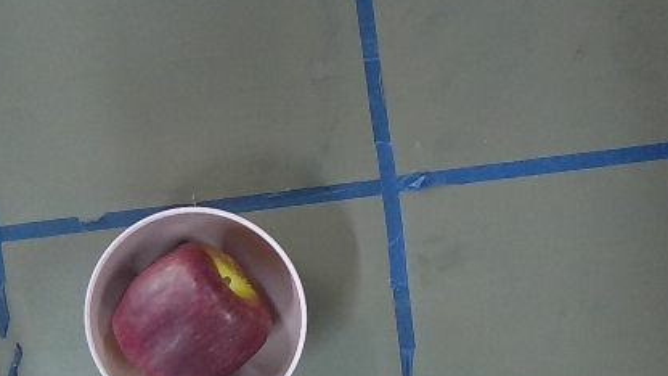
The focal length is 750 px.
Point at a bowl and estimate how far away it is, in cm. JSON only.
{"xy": [291, 293], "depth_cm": 43.4}
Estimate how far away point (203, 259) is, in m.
0.404
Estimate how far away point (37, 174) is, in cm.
45.2
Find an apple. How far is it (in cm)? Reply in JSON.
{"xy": [193, 320], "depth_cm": 39.0}
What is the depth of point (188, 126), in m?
0.450
